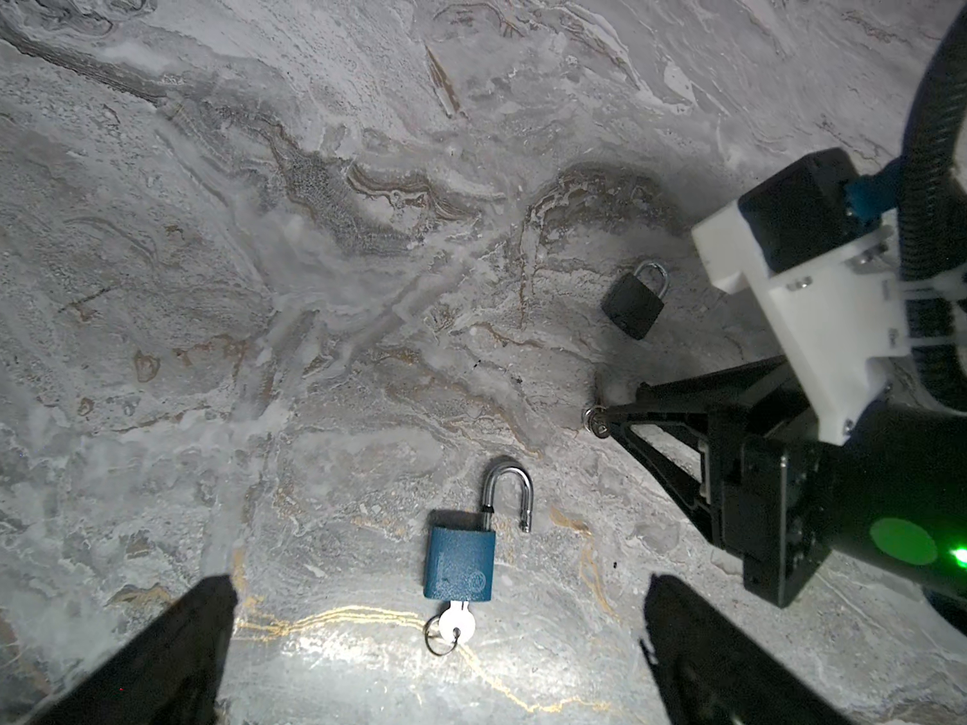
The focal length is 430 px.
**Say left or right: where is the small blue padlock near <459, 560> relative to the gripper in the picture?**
right

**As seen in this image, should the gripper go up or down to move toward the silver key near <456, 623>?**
down

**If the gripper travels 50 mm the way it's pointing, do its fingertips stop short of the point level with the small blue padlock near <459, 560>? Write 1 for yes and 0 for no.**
1

